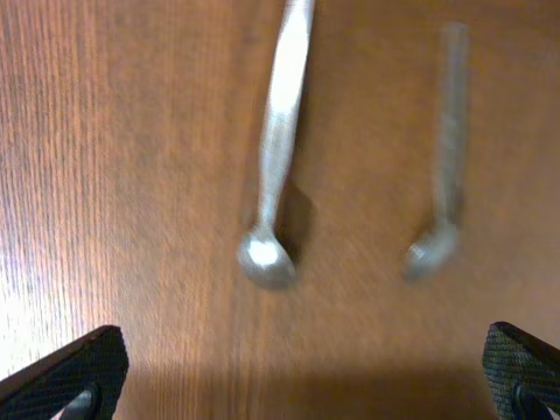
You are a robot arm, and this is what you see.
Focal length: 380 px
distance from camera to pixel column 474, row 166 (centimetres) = 18.8
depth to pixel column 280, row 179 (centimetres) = 17.5
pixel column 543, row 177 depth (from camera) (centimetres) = 19.7
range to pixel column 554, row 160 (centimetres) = 19.4
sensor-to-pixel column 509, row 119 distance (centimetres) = 18.1
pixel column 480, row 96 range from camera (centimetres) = 17.4
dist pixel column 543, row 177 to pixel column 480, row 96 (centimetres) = 6.5
